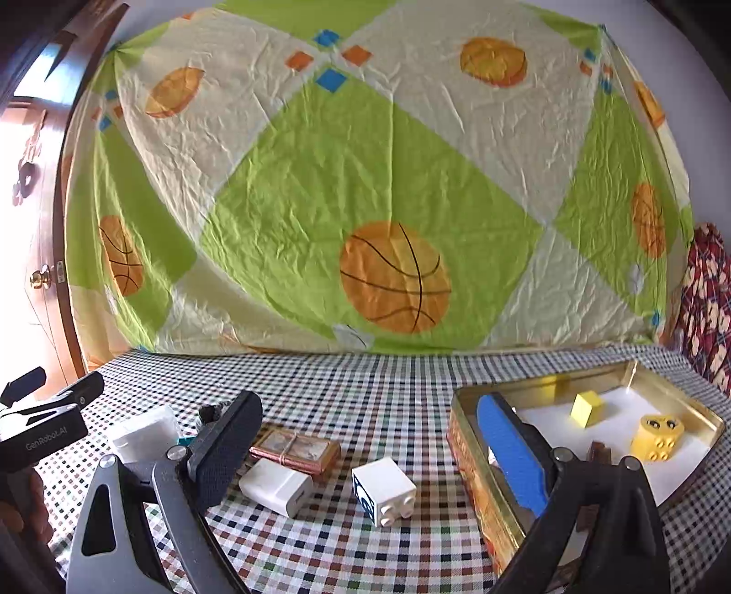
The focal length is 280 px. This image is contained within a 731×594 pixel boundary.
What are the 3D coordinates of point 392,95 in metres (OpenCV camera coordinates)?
(0.034, -0.314, 0.312)

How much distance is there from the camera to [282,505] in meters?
0.157

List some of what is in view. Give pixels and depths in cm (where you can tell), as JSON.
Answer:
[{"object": "white toy brick", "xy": [384, 491], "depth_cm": 16.0}, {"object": "gold tin", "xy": [475, 453], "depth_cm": 16.9}, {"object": "yellow toy brick", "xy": [656, 437]}, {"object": "basketball-print sheet", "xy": [366, 206], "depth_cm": 35.6}, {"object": "copper card box", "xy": [297, 450], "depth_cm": 21.9}, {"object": "yellow cube", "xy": [587, 408], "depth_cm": 21.7}]

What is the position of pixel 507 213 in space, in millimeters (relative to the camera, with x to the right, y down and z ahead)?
(201, -146, 352)

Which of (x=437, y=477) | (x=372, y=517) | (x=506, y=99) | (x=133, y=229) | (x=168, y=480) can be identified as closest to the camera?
(x=168, y=480)

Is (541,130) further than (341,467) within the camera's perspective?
Yes

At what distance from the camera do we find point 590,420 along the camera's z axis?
0.707ft

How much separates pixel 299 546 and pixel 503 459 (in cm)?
15.2

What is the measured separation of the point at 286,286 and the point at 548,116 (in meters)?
0.514

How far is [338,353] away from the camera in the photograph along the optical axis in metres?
0.458

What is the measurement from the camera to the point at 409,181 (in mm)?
346

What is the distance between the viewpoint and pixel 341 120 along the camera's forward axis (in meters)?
0.324

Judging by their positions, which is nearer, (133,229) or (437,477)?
(437,477)

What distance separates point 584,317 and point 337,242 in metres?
0.430

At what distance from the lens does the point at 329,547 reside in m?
0.140

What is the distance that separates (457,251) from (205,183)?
1.283ft

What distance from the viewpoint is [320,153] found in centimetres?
33.6

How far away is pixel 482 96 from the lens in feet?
1.005
